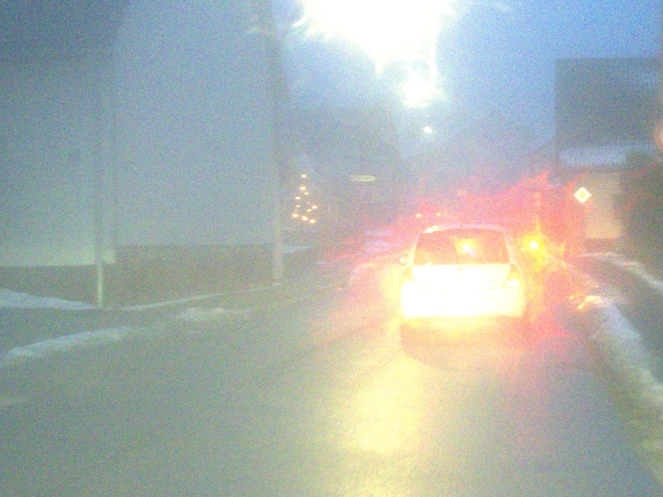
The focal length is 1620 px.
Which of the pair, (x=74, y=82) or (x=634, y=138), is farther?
(x=74, y=82)

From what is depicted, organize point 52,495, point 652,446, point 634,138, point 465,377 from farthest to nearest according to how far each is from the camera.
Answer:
point 634,138
point 465,377
point 652,446
point 52,495

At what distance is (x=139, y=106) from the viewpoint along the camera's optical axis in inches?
1114

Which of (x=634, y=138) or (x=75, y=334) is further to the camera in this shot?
(x=634, y=138)

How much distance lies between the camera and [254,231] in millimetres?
33653

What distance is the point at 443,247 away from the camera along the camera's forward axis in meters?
19.2

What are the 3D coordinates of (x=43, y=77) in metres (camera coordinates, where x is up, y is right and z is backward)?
(2.99, -5.05, -28.32)

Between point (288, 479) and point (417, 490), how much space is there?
0.85 m

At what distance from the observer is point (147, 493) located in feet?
29.3

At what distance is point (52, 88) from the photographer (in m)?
28.3

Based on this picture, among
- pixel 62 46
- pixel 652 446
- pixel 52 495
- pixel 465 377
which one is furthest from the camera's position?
pixel 62 46

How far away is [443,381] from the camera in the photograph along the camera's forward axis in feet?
63.1

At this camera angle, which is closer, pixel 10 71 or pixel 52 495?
pixel 52 495

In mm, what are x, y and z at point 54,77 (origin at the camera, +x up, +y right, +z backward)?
(2978, -4848, -28231)

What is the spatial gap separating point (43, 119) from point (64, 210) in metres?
1.64

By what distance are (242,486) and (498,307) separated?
10414mm

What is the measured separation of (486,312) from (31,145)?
1196 cm

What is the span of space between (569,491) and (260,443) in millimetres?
2472

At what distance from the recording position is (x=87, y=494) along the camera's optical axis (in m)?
8.95

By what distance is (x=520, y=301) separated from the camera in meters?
19.1

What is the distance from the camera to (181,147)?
30.1m

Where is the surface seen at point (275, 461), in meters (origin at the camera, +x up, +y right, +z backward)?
(-1.29, -0.34, -9.89)

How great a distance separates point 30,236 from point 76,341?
880 cm
